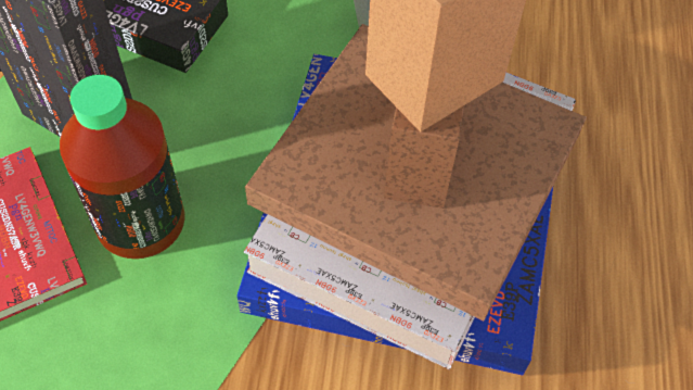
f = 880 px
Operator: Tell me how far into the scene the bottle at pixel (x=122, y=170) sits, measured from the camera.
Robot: Around 52.5cm
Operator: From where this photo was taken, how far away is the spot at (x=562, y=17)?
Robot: Around 73.7cm
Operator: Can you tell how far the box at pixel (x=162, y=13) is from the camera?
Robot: Around 69.4cm
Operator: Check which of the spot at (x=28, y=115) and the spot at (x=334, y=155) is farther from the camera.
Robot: The spot at (x=28, y=115)
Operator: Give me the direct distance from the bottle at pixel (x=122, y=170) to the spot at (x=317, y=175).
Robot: Around 12.0cm
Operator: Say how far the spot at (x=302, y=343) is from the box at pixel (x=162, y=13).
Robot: Around 29.0cm
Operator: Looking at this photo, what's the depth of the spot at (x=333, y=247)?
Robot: Around 55.4cm
